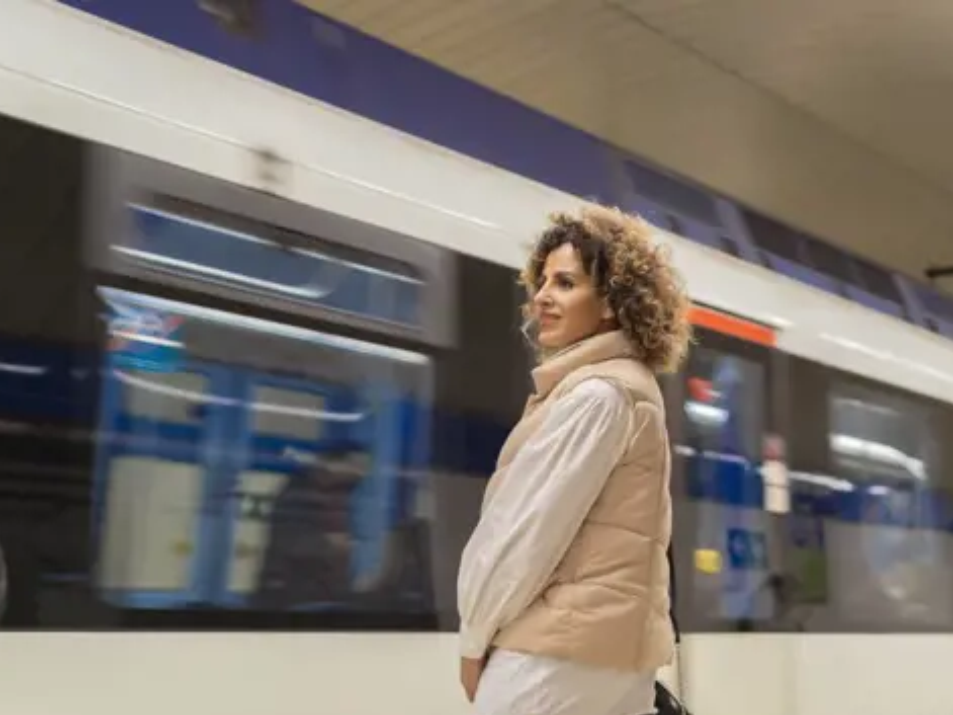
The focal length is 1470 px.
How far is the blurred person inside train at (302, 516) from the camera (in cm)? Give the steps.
Opposite edges: (329, 445), (309, 606)
Real size ≈ 37.6 cm
Size in the image = sqrt((329 - 309)^2 + (606 - 445)^2) = 162 px
Distance from the camera = focal length * real size / size in the image = 1470 * 37.6 / 162 = 341.2 cm
